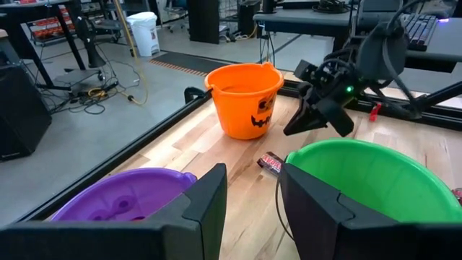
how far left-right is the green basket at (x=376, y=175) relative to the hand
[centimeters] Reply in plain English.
I need to move sideways to line up with the green basket at (x=376, y=175), and the move is 18.5 cm to the right.
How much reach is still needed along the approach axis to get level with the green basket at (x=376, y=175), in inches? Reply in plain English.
Only counting the approach direction, the green basket at (x=376, y=175) is forward of the fingertip plane by 7.1 in.
